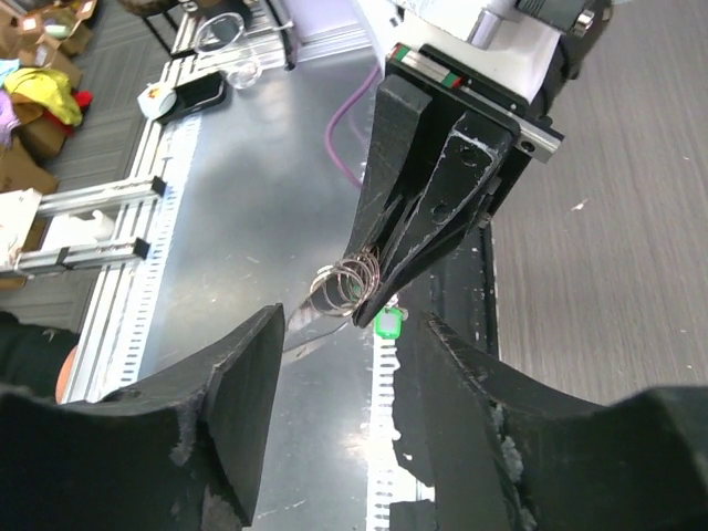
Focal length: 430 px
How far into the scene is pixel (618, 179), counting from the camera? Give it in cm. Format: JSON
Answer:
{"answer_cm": 49}
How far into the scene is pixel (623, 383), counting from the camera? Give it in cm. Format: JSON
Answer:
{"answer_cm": 41}
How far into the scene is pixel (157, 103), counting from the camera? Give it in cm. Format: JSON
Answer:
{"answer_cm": 76}
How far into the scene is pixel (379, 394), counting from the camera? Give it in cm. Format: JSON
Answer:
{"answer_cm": 48}
